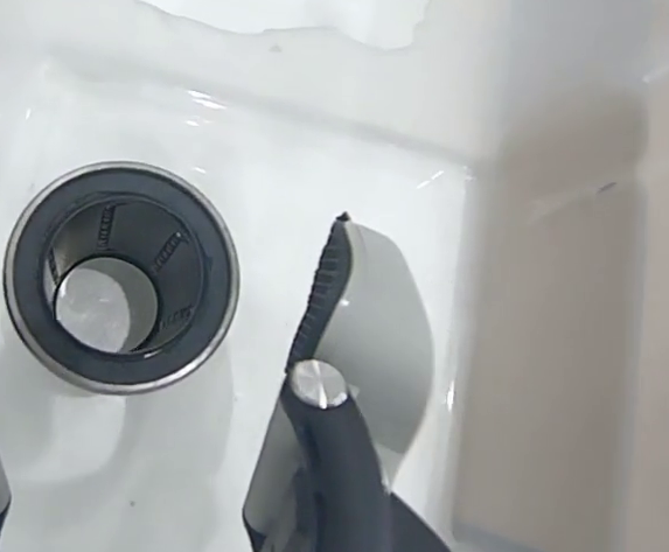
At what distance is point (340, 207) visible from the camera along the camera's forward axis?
0.219m

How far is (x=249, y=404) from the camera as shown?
0.633 ft

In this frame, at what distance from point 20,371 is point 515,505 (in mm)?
160

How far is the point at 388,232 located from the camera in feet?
0.738

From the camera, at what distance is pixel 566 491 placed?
17.8cm

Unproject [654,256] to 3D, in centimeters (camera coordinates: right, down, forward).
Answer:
(8.2, -0.5, 17.2)

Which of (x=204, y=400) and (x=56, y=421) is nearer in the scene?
(x=56, y=421)

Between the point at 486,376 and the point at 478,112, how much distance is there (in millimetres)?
91

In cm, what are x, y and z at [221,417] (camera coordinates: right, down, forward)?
(-3.8, 4.8, 18.8)

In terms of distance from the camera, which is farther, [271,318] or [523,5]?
[271,318]

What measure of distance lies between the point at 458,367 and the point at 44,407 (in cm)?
14.8

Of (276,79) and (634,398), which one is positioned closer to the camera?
(634,398)

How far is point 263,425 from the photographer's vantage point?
0.194m

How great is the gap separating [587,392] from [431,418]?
2.23 inches

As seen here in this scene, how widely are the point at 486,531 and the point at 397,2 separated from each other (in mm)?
203

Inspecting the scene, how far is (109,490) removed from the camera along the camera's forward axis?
0.169 meters

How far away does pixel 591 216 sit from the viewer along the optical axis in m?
0.194

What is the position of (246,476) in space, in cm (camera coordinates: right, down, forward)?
(-2.9, 6.8, 18.9)

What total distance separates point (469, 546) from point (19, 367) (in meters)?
0.160

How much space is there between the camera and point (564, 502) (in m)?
0.177

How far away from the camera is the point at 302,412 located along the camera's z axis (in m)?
0.088
